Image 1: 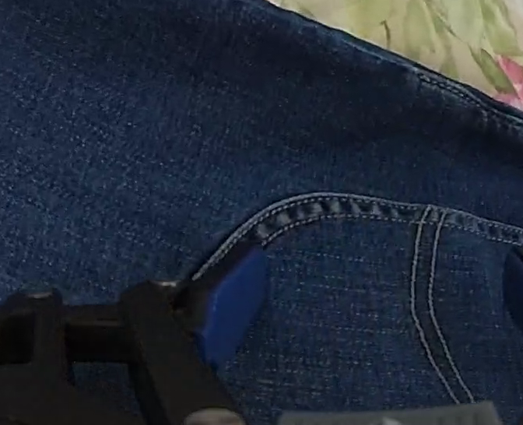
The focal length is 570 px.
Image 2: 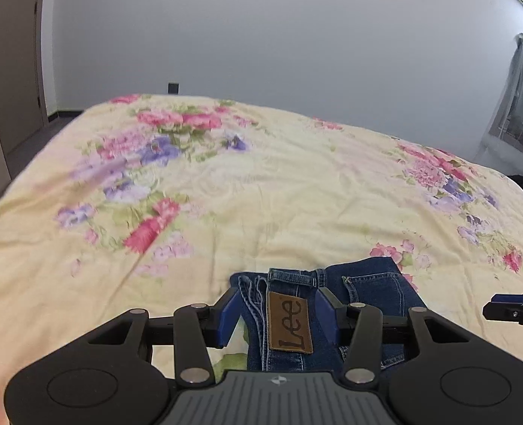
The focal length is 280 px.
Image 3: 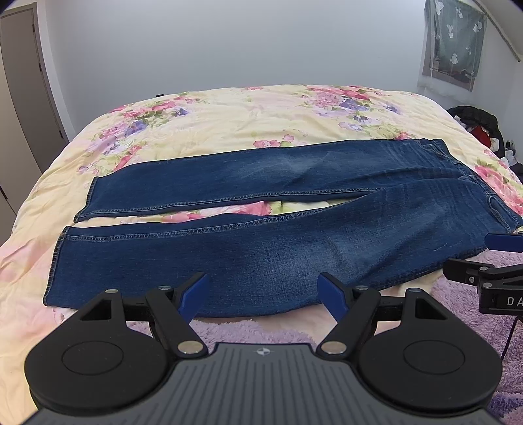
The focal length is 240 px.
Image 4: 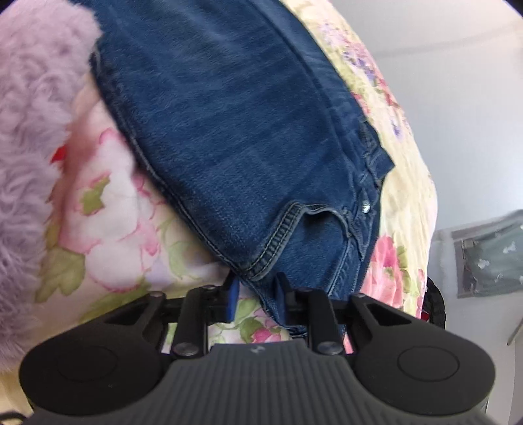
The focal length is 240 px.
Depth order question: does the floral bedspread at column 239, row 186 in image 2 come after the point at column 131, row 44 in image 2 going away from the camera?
Nope.
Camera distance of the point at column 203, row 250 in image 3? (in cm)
Depth: 35.0 centimeters.
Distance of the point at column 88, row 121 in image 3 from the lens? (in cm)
Somewhere near 211.2 centimeters.
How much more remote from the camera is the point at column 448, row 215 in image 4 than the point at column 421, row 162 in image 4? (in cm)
92.6 centimeters, approximately.
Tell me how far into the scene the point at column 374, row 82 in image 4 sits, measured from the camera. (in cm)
Looks like 58.4 centimeters.
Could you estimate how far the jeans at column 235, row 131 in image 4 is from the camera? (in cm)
I'd estimate 18.7 centimeters.
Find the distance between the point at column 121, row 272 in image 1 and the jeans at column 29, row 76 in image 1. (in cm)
Straight line: 6.3 centimeters.
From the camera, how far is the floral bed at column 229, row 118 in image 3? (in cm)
Its depth is about 71.1 centimeters.
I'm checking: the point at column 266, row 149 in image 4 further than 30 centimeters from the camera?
Nope.
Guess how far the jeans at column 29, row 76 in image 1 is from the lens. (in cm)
It's about 16.1 centimeters away.
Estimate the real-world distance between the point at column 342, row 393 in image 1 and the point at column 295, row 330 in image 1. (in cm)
About 2.2 centimeters.
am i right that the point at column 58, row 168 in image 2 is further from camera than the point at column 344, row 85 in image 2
Nope.
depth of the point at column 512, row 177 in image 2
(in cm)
Somewhere near 182.0 centimeters.
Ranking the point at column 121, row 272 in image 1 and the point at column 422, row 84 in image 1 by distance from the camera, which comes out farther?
The point at column 422, row 84 in image 1 sits farther back.
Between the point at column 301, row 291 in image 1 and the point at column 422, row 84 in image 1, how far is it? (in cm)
roughly 8.5 centimeters
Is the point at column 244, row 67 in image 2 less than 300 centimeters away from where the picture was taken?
Yep.
